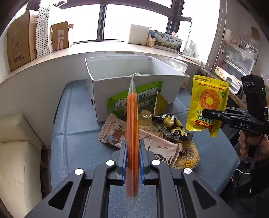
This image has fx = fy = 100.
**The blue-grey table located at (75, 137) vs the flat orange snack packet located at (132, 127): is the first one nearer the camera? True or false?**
false

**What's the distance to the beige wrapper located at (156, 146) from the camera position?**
20.5 cm

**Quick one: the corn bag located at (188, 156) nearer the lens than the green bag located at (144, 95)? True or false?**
true

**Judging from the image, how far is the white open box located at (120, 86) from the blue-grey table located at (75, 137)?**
16.1 cm

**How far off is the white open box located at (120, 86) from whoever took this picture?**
21.7 cm

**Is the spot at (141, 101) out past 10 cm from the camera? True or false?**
true

